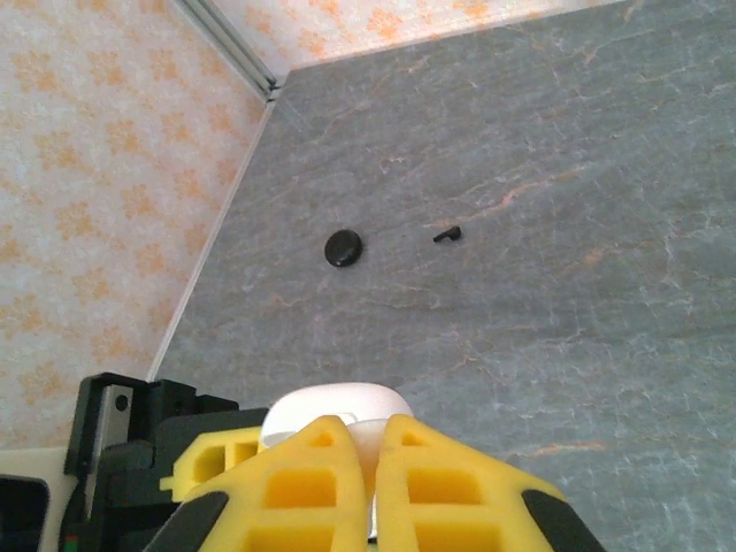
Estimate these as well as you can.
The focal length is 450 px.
Q: What depth does the camera see the point at <711, 292> at? Answer in mm. Format: JSON
A: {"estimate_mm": 365}
Q: What's the distance between the point at <200, 86> and the point at <451, 383>? Answer in mm. Format: JSON
A: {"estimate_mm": 656}
Q: What's the camera depth reading for the point at <435, 46>? Answer in mm. Format: JSON
A: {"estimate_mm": 659}
Q: Along the viewing direction, how far away is the point at <200, 86>? Answer in mm. Format: JSON
A: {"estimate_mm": 767}
Q: Work out how far the point at <435, 46> is from the point at <688, 480>. Answer in mm. Format: JSON
A: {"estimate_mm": 604}
Q: Checking: how far is the point at <258, 513> from my camera right now? Answer in mm. Format: JSON
A: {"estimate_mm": 59}
Q: Tell me if the point at <688, 480> is farther away than the point at <228, 392>. Format: JSON
A: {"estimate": false}
Q: Depth of the point at <451, 383> from the viewer? Answer in mm. Format: JSON
A: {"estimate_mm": 435}
